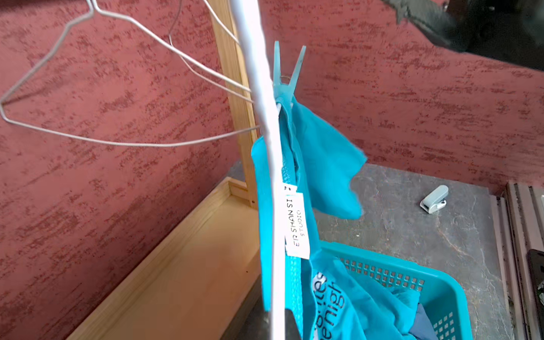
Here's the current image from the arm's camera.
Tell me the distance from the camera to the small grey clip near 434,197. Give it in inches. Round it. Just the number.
24
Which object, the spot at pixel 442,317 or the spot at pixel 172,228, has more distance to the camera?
spot at pixel 172,228
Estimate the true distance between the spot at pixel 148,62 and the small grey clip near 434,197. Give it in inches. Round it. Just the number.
27
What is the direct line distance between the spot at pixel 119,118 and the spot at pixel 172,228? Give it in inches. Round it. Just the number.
12
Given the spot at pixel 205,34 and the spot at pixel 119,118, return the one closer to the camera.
spot at pixel 119,118
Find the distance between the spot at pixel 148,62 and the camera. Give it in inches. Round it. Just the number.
21
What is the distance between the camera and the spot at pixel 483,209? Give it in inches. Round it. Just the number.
24
